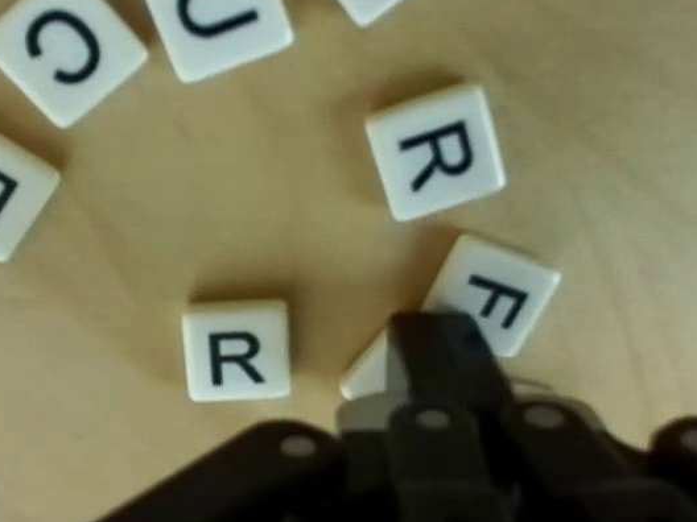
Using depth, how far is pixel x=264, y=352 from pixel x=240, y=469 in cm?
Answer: 5.6
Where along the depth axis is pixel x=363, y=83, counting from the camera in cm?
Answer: 15.4
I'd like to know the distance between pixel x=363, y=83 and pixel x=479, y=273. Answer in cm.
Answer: 4.0
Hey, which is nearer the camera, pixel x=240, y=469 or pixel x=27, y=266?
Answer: pixel x=240, y=469
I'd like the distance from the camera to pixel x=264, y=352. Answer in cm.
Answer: 17.0
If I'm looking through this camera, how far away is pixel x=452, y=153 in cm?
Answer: 15.7
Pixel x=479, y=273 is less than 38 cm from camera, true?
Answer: yes
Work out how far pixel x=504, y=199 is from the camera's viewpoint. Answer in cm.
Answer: 16.6
